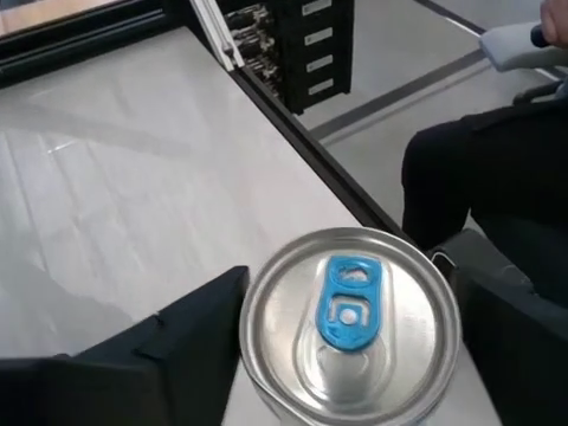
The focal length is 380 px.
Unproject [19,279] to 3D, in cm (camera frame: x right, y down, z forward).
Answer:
(-18.0, 4.6, 27.5)

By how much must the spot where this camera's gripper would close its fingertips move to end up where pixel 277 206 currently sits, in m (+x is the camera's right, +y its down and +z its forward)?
(-0.024, -0.025, 0.182)

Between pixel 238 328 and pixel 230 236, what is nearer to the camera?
pixel 238 328

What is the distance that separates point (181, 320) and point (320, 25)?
0.560 metres

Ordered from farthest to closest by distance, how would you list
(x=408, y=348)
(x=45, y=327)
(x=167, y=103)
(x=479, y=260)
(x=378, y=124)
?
(x=378, y=124) → (x=167, y=103) → (x=45, y=327) → (x=479, y=260) → (x=408, y=348)

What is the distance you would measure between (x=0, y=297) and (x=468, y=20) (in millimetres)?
1883

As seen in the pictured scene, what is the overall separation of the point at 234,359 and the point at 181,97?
0.343 m

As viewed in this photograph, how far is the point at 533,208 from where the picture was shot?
0.461 meters

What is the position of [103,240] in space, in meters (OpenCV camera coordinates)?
(-0.130, 0.020, 0.288)

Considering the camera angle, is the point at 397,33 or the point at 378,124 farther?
the point at 397,33

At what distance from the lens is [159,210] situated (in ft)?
0.986

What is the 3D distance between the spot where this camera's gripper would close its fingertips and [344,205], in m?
0.174

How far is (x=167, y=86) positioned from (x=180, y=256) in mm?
208

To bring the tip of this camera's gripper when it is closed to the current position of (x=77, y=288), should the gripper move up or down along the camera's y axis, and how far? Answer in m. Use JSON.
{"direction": "down", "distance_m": 0.030}

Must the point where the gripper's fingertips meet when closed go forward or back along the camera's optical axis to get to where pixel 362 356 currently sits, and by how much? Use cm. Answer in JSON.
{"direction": "back", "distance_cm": 3.0}

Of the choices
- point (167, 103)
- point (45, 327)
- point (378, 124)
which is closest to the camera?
point (45, 327)

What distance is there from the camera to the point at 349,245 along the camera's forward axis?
0.304 ft

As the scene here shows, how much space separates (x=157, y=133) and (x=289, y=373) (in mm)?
319

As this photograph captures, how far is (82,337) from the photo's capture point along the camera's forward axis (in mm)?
244

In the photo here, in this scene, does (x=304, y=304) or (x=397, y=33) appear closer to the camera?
(x=304, y=304)

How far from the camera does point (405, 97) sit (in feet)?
4.342

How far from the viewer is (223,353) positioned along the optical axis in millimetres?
85

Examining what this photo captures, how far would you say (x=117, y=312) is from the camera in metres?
0.251

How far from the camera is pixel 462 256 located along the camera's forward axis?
0.176 meters

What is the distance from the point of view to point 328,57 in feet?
1.919

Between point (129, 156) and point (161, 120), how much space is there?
0.166 feet

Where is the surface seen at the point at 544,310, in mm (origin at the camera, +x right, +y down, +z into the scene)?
(52, 20, 72)
